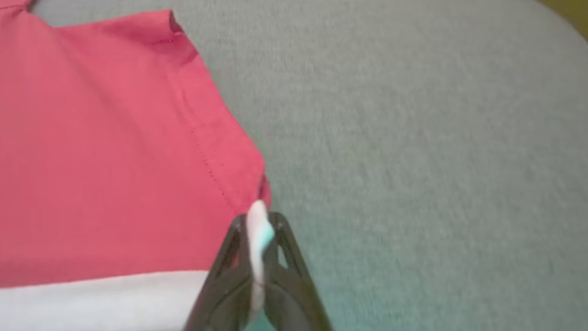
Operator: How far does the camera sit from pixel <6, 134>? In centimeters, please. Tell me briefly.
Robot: From the lens, pixel <6, 134> is about 13.2 centimeters away.
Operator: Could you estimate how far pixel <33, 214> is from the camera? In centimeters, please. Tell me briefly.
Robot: The camera sees pixel <33, 214> at a depth of 11.7 centimeters.
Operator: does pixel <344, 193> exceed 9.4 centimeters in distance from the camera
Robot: Yep.
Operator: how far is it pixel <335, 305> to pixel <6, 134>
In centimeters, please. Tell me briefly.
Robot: The direct distance between pixel <335, 305> and pixel <6, 134> works out to 14.9 centimeters.
